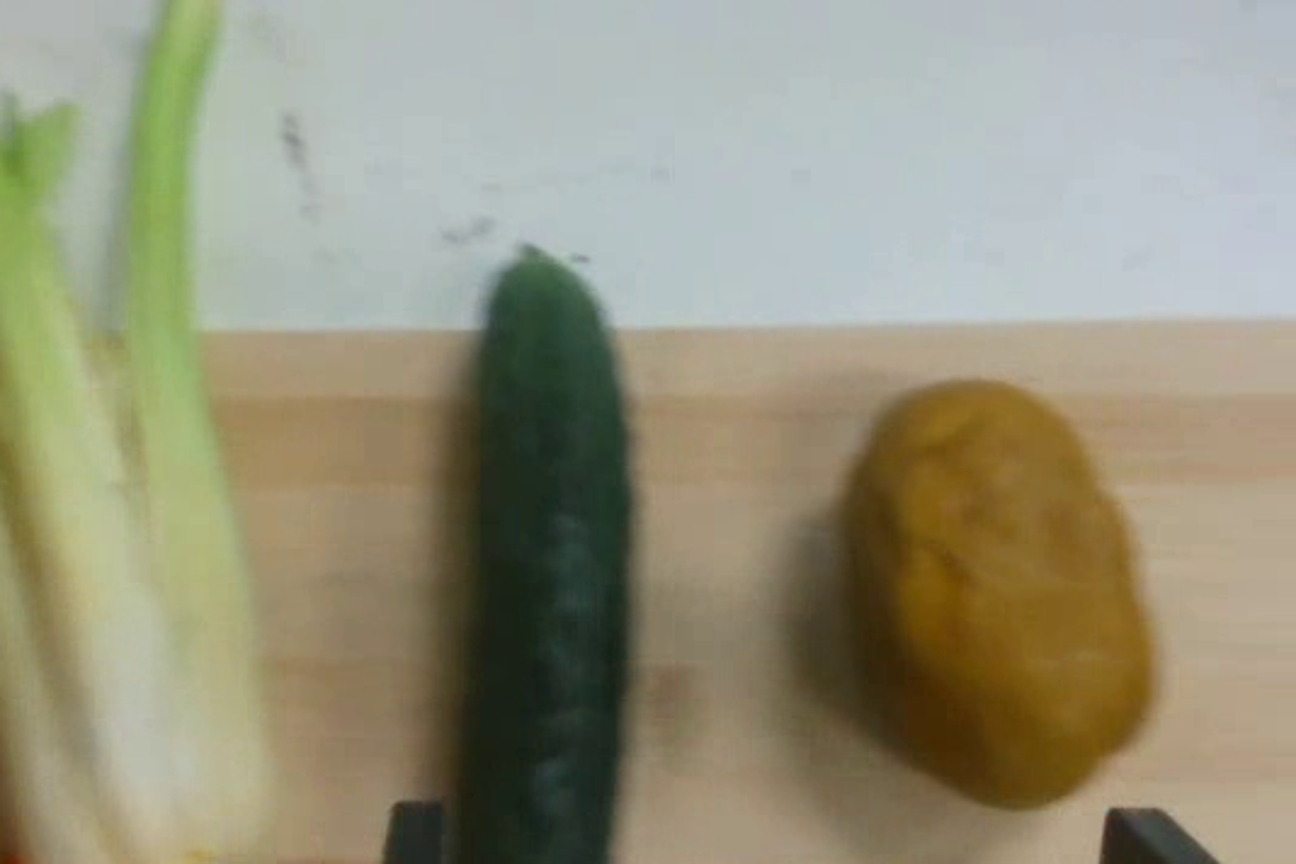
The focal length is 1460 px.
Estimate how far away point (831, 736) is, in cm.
34.5
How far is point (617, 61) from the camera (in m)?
0.43
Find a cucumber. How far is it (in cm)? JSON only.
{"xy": [549, 632], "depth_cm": 31.4}
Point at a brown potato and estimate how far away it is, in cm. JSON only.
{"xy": [998, 590], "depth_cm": 29.2}
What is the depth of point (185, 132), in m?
0.41
